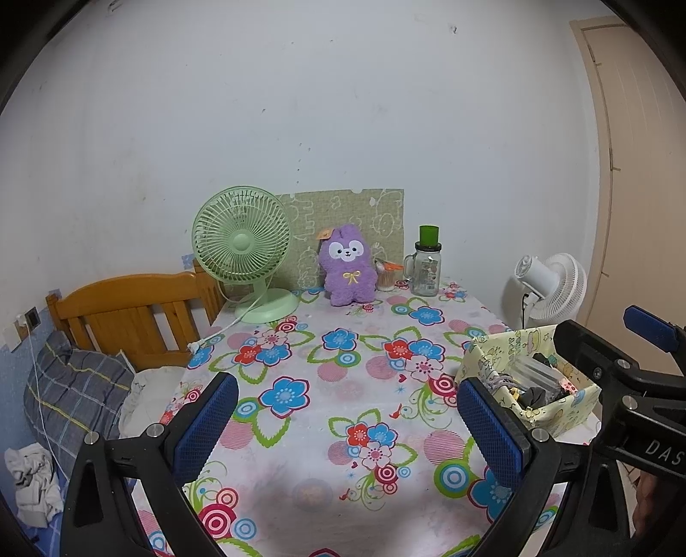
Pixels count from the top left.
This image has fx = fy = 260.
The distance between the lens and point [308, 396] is 15.8 in.
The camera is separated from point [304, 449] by 12.2 in.
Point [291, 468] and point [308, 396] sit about 5.3 in from each other.
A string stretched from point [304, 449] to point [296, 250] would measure 22.3 in.
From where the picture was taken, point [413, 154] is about 26.6 in away.
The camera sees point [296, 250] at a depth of 29.6 in.
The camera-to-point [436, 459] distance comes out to 11.0 in.
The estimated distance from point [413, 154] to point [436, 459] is 29.4 in.
